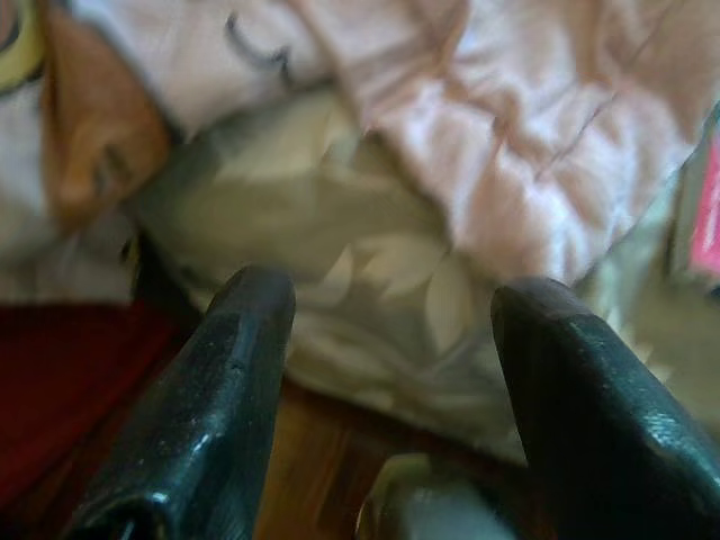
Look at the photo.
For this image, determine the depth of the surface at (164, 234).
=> approx. 0.251m
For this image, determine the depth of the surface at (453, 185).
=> approx. 0.201m
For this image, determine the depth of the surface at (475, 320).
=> approx. 0.222m
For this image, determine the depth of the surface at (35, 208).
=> approx. 0.189m
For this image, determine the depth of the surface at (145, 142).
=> approx. 0.192m
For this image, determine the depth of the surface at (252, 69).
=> approx. 0.197m
